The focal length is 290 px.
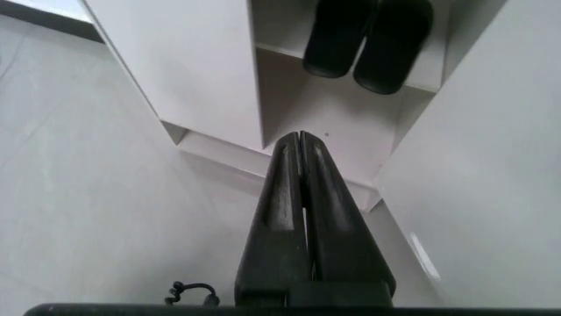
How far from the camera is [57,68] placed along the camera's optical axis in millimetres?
1008

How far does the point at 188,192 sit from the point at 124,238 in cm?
20.3

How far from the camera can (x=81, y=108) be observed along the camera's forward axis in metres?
0.93

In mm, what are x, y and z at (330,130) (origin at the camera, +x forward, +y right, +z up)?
(674, 122, 63)

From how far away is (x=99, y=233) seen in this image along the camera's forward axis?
2.550 feet

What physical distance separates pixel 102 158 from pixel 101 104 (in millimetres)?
204

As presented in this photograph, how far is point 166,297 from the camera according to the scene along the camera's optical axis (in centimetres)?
69.8

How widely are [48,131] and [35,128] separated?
0.171ft

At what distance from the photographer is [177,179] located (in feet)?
2.65

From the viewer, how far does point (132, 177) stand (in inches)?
31.98

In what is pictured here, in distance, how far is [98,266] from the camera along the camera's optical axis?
0.74 m

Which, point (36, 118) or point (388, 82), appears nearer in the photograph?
point (388, 82)

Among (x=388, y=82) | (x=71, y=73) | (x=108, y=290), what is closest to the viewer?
(x=388, y=82)

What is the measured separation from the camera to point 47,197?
0.83 meters

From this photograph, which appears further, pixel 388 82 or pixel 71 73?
pixel 71 73

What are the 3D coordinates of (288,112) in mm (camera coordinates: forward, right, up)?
(692, 26, 107)

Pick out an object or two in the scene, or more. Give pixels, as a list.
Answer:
- black slippers (368,35)

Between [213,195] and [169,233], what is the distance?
0.15 m
